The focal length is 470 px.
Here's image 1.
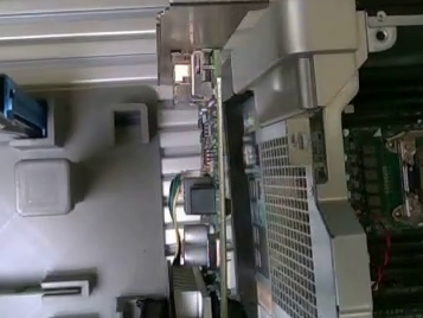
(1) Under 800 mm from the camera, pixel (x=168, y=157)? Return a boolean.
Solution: true
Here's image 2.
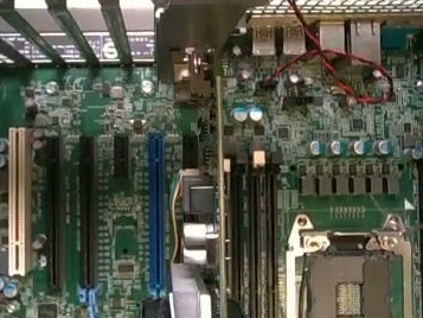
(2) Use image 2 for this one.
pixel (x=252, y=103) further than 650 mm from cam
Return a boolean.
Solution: false
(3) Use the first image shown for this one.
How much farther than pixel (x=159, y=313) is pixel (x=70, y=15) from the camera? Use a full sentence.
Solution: The front-to-back separation from pixel (x=159, y=313) back to pixel (x=70, y=15) is 256 mm.
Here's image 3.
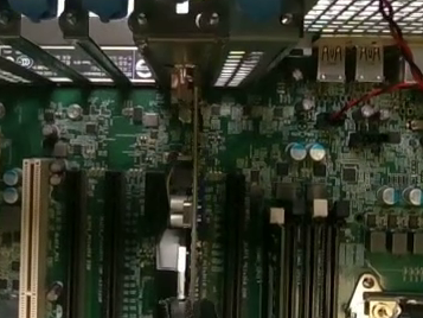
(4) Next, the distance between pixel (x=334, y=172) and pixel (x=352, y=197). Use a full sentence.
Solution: In the real scene, pixel (x=334, y=172) and pixel (x=352, y=197) are separated by 15 mm, point to point.
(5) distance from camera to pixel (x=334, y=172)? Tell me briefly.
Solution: From the lens, pixel (x=334, y=172) is about 246 mm away.
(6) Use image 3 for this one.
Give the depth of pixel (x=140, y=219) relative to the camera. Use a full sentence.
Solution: The estimated depth of pixel (x=140, y=219) from the camera is 242 mm.
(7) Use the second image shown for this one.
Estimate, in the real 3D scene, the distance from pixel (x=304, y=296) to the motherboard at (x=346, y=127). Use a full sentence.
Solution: In the real scene, pixel (x=304, y=296) and the motherboard at (x=346, y=127) are separated by 106 mm, point to point.
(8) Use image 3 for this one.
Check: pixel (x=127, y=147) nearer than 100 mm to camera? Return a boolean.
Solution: false
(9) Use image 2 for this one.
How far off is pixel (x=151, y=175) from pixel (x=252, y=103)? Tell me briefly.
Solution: The estimated distance from pixel (x=151, y=175) to pixel (x=252, y=103) is 76 mm.
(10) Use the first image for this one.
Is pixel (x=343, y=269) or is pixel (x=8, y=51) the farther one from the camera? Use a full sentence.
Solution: Comparing pixel (x=8, y=51) and pixel (x=343, y=269), the more distant object is pixel (x=8, y=51).
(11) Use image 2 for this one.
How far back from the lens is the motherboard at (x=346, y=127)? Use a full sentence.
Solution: The camera is separated from the motherboard at (x=346, y=127) by 297 mm.
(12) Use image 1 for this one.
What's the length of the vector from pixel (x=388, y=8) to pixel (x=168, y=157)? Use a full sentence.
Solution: Measured in 3D, the distance from pixel (x=388, y=8) to pixel (x=168, y=157) is 208 mm.
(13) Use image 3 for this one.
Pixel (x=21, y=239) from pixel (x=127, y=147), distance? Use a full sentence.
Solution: Measured in 3D, the distance from pixel (x=21, y=239) to pixel (x=127, y=147) is 70 mm.
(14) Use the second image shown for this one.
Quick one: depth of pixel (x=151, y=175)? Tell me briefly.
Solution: The scene depth at pixel (x=151, y=175) is 278 mm.
